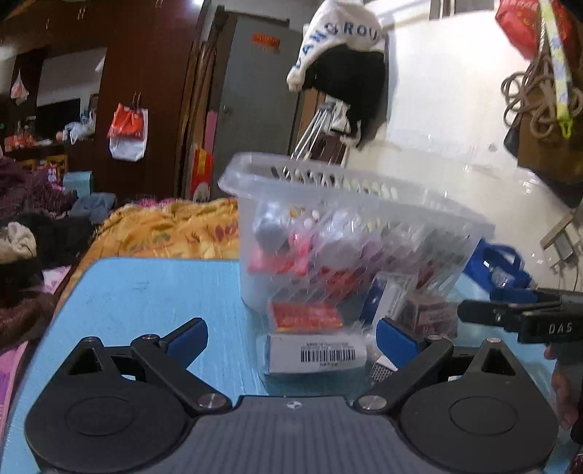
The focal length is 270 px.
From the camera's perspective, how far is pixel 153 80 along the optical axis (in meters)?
1.654

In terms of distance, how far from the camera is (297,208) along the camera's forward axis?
7.80 inches

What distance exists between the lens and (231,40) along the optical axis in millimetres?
1905

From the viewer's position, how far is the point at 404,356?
0.346 ft

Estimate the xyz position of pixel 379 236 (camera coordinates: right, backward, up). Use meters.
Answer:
(0.074, -0.220, 0.019)

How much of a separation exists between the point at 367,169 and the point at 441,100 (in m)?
0.596

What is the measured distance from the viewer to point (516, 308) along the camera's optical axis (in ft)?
0.463

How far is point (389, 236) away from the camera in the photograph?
0.220 meters

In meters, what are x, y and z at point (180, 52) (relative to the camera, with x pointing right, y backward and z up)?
(-0.915, -1.604, 1.696)

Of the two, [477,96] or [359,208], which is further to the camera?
[477,96]

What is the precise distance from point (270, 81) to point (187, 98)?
2.689 feet

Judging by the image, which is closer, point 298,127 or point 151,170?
point 151,170

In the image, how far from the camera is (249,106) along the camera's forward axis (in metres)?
2.300

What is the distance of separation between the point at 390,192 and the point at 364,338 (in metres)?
0.264

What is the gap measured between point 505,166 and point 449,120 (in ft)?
1.060

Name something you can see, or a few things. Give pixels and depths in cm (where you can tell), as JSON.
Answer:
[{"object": "orange blanket", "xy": [160, 229], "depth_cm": 96.8}, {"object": "blue table", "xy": [146, 292], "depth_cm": 25.0}, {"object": "white barcoded box", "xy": [315, 354], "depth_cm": 17.6}, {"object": "red box", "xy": [306, 315], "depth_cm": 22.4}, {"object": "clear slotted plastic basket", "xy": [430, 214]}]

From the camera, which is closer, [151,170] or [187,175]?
[151,170]

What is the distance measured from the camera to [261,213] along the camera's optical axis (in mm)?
204
